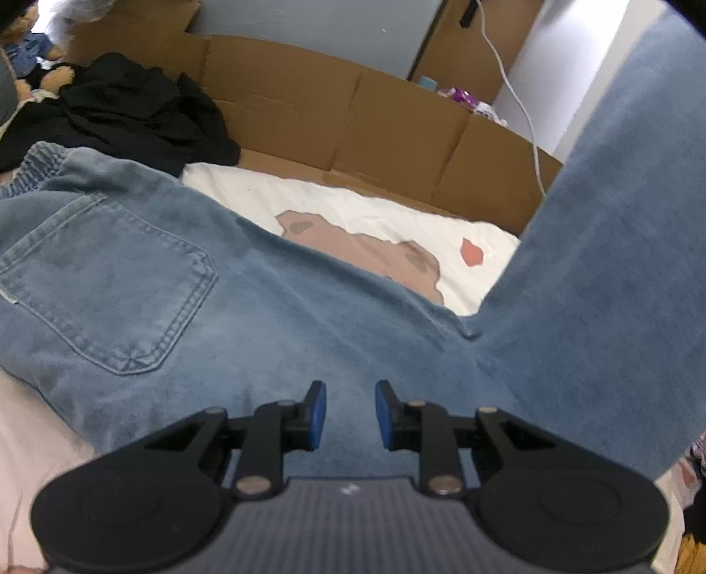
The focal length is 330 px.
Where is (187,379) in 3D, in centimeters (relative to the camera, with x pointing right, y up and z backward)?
(-9.4, -4.4, -16.5)

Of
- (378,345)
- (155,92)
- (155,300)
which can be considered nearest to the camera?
(155,300)

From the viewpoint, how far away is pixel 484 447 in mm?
80

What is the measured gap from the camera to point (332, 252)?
1.197 feet

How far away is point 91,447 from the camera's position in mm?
118

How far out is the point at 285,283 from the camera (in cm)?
26.6

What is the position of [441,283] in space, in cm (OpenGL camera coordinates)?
(11.4, 2.5, -40.6)

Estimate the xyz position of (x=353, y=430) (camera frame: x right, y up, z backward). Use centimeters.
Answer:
(0.1, -7.8, -19.1)

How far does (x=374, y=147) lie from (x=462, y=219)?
237 mm

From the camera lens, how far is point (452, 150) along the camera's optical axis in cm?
56.1

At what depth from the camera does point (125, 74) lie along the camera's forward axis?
0.32 m

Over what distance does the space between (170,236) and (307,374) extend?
165 millimetres

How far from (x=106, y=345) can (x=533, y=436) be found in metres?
0.21

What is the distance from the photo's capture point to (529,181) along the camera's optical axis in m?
0.59

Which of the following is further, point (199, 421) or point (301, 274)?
point (301, 274)

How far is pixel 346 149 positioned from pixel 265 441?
585 mm

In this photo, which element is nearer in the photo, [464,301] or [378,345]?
[378,345]

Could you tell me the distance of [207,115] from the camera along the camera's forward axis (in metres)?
0.45

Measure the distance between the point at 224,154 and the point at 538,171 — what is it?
59.1 centimetres

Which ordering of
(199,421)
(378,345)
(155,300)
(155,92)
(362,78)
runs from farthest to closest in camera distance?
(362,78)
(155,92)
(378,345)
(155,300)
(199,421)

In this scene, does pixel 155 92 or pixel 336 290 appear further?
pixel 155 92

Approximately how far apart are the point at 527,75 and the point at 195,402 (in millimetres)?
972

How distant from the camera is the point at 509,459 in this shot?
0.205 feet
